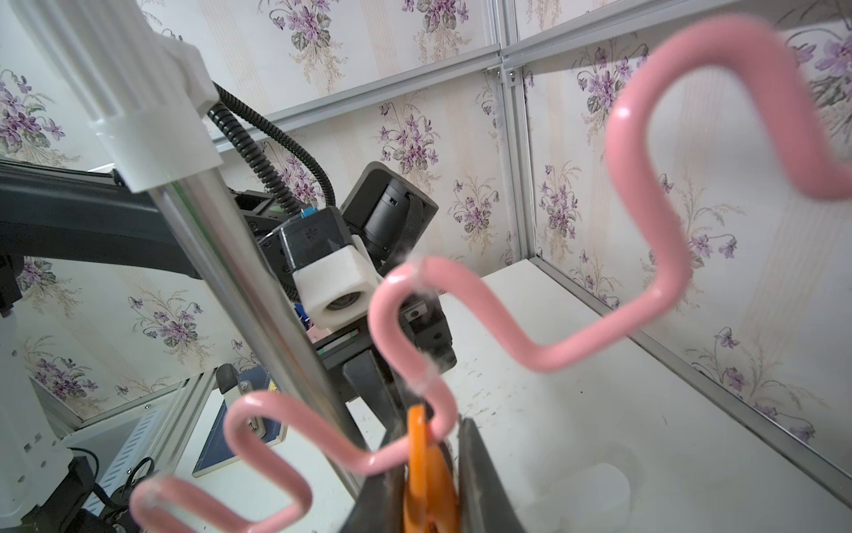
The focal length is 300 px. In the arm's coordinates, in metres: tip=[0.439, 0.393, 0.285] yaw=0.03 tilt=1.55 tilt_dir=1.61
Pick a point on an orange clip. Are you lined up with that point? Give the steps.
Orange clip: pixel (430, 506)
Where the gripper would land if it went straight down: below the picture
Gap right in the picture ≈ 0.002 m
Gap up in the picture ≈ -0.023 m, after correcting for the viewing angle (in raw pixels, the point is above the landing spot)
Picture right, in the arm's axes = (cos(yaw), sin(yaw)) = (cos(0.03), sin(0.03)) = (1.000, 0.030)
Picture up, in the arm's axes = (-sin(yaw), cos(yaw)) = (-0.030, 1.000)
Move = gap right × picture right + gap up × picture up = 0.002 × (1.000, 0.030) + (-0.023) × (-0.030, 1.000) = (0.003, -0.023) m
Target = tip + move = (0.439, 0.393) + (0.003, -0.023) = (0.442, 0.370) m
Distance to move = √(0.003² + (-0.023)²) = 0.023 m
Lined up (within 0.02 m)? 0.023 ≥ 0.02, so no
